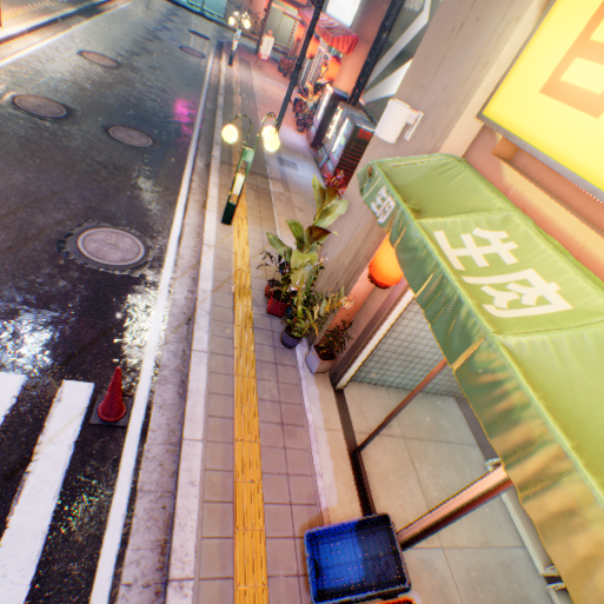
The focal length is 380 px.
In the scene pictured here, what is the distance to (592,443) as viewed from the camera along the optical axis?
5.82ft

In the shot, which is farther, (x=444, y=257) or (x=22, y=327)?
(x=22, y=327)

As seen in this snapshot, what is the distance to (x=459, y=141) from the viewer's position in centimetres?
415

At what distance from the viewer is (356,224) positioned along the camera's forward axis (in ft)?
18.6

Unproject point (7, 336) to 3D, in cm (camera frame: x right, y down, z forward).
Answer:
(-367, 43, 461)

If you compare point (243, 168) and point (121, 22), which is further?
point (121, 22)

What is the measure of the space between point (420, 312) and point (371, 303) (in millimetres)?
697

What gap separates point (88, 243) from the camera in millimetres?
6418

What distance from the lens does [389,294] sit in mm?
4968

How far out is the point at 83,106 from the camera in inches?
403

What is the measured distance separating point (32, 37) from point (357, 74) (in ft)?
36.4

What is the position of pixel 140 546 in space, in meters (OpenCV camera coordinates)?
(-1.57, 2.38, 3.56)

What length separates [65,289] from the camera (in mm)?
5504

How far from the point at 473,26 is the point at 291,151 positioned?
33.6ft

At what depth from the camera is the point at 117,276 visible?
6.11 metres

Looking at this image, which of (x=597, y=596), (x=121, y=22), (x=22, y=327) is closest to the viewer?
(x=597, y=596)

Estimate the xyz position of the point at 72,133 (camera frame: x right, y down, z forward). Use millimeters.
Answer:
(-5436, -3968, 8936)

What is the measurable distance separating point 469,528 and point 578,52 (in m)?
5.33

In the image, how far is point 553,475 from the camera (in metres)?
1.67

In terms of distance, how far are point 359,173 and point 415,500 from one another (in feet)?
13.8

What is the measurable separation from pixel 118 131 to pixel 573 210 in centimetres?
1050

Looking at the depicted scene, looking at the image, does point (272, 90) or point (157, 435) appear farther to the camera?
point (272, 90)

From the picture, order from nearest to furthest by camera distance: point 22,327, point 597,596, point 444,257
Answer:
point 597,596 → point 444,257 → point 22,327
